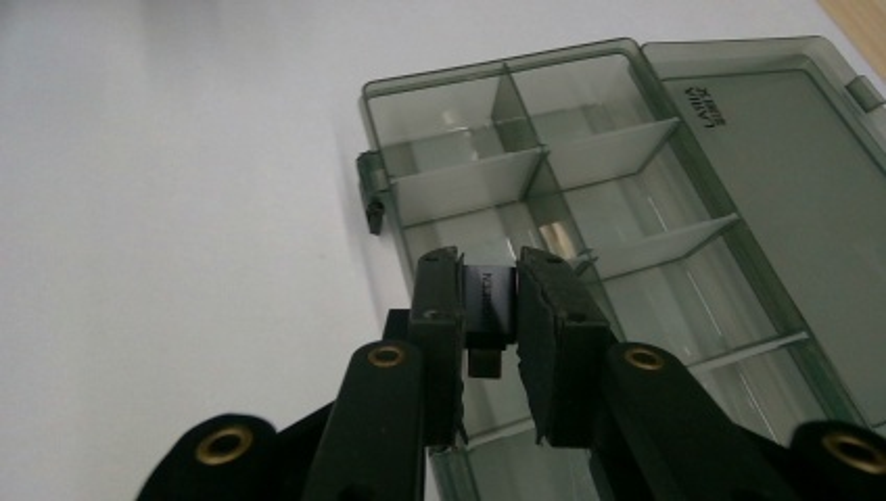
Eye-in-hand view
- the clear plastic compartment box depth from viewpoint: 0.179 m
